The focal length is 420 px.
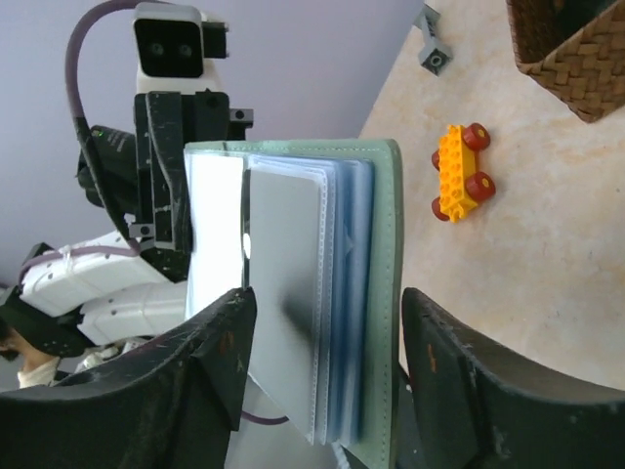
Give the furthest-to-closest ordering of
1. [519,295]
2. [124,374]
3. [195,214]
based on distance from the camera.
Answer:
[519,295] > [195,214] > [124,374]

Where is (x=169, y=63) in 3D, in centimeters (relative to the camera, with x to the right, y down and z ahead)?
(-9.5, -11.5, 28.8)

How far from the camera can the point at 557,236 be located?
0.314 metres

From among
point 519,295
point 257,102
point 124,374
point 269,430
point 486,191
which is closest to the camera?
point 124,374

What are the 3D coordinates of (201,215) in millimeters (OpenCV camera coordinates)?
(-57, -10, 222)

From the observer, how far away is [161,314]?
493mm

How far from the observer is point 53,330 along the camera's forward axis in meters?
0.495

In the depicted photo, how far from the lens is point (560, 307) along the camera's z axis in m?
0.292

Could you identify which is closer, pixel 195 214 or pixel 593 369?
pixel 195 214

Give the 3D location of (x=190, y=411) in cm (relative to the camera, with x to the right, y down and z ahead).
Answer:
(-2.4, 3.5, 8.5)

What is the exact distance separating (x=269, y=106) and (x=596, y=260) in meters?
0.602

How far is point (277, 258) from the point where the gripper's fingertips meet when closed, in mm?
21

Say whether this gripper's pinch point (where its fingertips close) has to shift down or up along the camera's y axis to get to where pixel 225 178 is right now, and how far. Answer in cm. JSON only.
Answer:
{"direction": "up", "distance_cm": 4.7}

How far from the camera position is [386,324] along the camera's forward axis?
4.73 inches

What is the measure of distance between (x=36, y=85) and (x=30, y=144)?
0.298 ft

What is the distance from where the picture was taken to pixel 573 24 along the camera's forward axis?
375 mm

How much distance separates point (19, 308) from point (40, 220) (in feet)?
1.005

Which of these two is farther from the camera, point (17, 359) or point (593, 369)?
point (17, 359)

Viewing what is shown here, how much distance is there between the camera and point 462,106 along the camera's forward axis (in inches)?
19.45

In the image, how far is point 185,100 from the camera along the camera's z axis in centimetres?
27.2

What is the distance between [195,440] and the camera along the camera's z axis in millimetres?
88

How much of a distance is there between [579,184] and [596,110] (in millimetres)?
56

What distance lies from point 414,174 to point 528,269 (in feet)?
0.781

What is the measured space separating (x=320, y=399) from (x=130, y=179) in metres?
0.263

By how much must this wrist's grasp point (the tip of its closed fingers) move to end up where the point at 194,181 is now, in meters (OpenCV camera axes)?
(-0.066, -0.049, 0.077)

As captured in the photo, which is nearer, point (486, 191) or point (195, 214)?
point (195, 214)

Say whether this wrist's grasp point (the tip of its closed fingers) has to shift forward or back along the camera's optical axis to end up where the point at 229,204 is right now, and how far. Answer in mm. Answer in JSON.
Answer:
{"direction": "forward", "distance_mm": 40}
